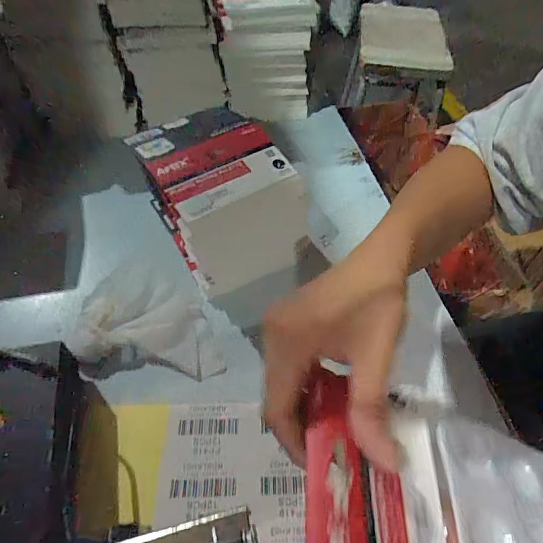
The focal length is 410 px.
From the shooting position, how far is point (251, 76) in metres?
0.51

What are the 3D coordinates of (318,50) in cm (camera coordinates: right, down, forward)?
(5.9, -27.3, 50.5)

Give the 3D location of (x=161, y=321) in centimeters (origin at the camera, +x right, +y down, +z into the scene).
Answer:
(-9.2, 4.2, 34.9)

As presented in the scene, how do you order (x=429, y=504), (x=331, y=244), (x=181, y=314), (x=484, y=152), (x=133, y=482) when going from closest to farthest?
(x=429, y=504) → (x=133, y=482) → (x=484, y=152) → (x=181, y=314) → (x=331, y=244)

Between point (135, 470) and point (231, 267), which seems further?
point (231, 267)

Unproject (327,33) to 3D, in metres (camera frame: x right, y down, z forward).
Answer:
(0.069, -0.286, 0.493)

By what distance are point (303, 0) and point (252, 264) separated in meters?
0.32

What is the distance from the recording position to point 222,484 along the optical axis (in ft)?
0.92

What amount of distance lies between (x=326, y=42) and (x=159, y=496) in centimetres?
50.9

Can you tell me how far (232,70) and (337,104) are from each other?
0.15 metres

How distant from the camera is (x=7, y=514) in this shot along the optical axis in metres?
0.24

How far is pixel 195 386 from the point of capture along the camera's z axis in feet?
1.05

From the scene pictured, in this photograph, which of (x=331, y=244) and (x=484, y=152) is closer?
(x=484, y=152)

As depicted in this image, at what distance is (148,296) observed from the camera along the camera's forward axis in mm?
372

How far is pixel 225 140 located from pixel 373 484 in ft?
0.89

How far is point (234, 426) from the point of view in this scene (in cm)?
30.0

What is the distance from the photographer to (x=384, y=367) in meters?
0.20

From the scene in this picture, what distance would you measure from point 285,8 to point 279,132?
133 mm

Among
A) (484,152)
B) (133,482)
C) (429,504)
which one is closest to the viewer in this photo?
(429,504)

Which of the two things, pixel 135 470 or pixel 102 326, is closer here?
pixel 135 470

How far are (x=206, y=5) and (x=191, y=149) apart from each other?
0.787ft

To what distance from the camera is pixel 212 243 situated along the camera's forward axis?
0.34m

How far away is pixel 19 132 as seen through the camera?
0.41 metres
